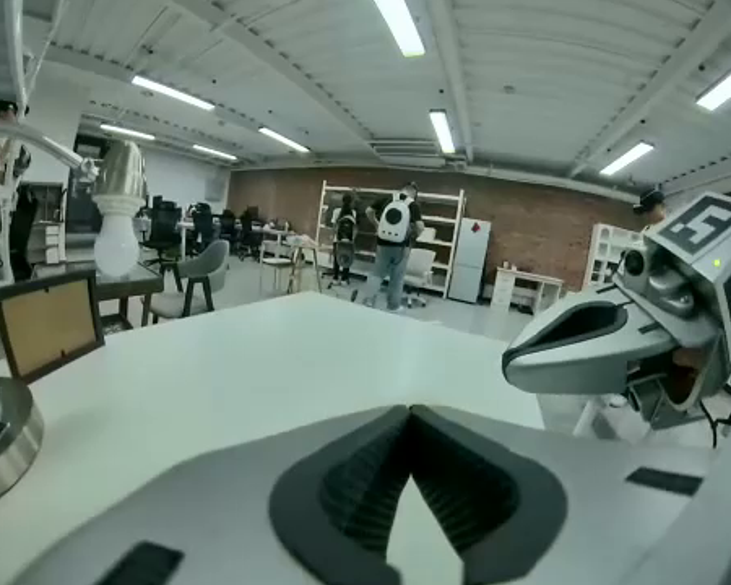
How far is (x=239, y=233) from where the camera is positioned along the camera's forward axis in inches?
220.88

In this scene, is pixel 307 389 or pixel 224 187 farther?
pixel 224 187

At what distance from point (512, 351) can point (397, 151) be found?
16.605 ft

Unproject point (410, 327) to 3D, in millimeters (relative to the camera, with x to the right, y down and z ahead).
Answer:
(102, 82, 560)

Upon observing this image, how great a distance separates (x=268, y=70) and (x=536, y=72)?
313.3 cm

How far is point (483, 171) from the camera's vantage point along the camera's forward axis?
13.262 ft

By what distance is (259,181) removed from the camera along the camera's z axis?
622.8 cm

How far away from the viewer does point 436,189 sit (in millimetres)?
4602

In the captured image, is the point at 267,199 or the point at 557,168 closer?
the point at 557,168

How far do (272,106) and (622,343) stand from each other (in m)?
4.84

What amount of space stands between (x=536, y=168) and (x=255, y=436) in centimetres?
561.5

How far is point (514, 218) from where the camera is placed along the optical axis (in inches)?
162.52

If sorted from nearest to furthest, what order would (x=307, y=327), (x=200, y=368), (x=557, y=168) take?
(x=200, y=368) < (x=307, y=327) < (x=557, y=168)

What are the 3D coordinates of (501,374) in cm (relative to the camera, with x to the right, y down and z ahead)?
(22.5, 14.3, 36.5)

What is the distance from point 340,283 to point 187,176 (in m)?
4.91

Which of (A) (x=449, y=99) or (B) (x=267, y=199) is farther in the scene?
(B) (x=267, y=199)

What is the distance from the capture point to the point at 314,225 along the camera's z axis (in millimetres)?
5677

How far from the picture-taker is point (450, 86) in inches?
80.56

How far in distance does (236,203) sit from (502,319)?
732.2 cm

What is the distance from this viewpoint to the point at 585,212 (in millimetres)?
3485

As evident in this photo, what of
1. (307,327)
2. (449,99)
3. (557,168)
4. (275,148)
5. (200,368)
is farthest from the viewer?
(275,148)

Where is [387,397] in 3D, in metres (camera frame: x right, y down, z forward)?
(0.026, 0.137, 0.306)

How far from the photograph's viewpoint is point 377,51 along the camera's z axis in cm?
188.9
